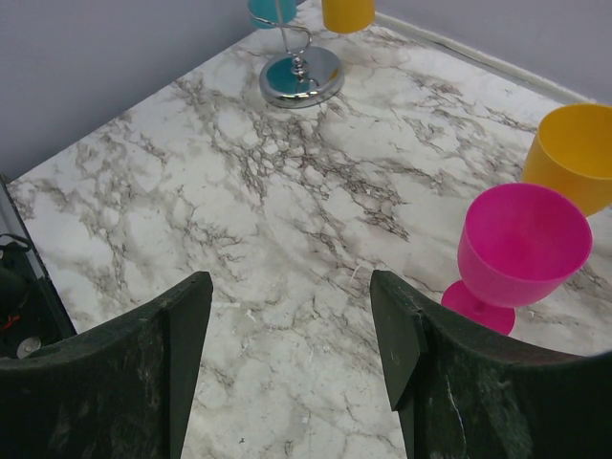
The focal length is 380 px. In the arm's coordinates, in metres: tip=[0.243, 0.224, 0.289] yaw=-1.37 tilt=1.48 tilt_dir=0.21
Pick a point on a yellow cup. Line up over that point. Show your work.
Yellow cup: pixel (583, 176)
Spot straight below the gripper: (339, 403)
Gap right in the image ≈ 0.206 m
Gap up in the image ≈ 0.121 m
Image right, in the arm's axes = (cos(yaw), sin(yaw)) = (cos(-1.37), sin(-1.37)) = (0.199, -0.980)
Image up, in the arm's axes = (-sin(yaw), cos(yaw)) = (0.980, 0.199)
Move = gap right · image right + gap up · image up = 0.206 · (0.199, -0.980) + 0.121 · (0.980, 0.199) = (0.160, -0.178) m
Target = tip + move = (0.243, 0.224) + (0.160, -0.178) = (0.403, 0.046) m
Length of the move = √(0.160² + (-0.178)²) = 0.239 m
Lined up already (within 0.02 m)? 0.239 ≥ 0.02, so no
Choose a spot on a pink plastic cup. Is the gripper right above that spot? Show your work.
Pink plastic cup: pixel (526, 241)
Spot straight below the gripper: (339, 403)
Gap right in the image ≈ 0.173 m
Gap up in the image ≈ 0.098 m
Image right, in the arm's axes = (cos(yaw), sin(yaw)) = (cos(-1.37), sin(-1.37)) = (0.199, -0.980)
Image up, in the arm's axes = (-sin(yaw), cos(yaw)) = (0.980, 0.199)
Move = gap right · image right + gap up · image up = 0.173 · (0.199, -0.980) + 0.098 · (0.980, 0.199) = (0.130, -0.150) m
Target = tip + move = (0.243, 0.224) + (0.130, -0.150) = (0.373, 0.074) m
Length of the move = √(0.130² + (-0.150)²) = 0.198 m
Lined up (within 0.02 m)? 0.198 ≥ 0.02, so no
